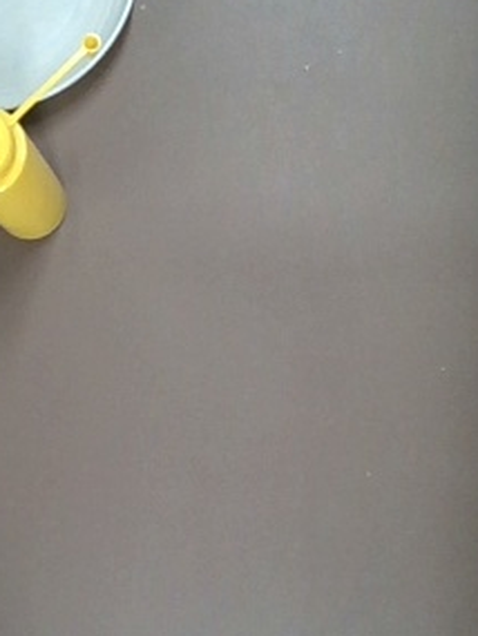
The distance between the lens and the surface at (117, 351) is 0.555 meters.
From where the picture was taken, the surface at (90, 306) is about 0.556 meters away.
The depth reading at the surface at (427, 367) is 0.567 meters.
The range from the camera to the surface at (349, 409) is 0.562 meters.
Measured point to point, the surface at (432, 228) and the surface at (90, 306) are 0.226 meters apart.
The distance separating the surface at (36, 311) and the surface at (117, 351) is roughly 0.059 meters.
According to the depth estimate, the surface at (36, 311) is 0.554 meters from the camera.
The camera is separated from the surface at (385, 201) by 0.572 meters.
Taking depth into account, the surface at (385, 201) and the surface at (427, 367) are 0.110 meters apart.
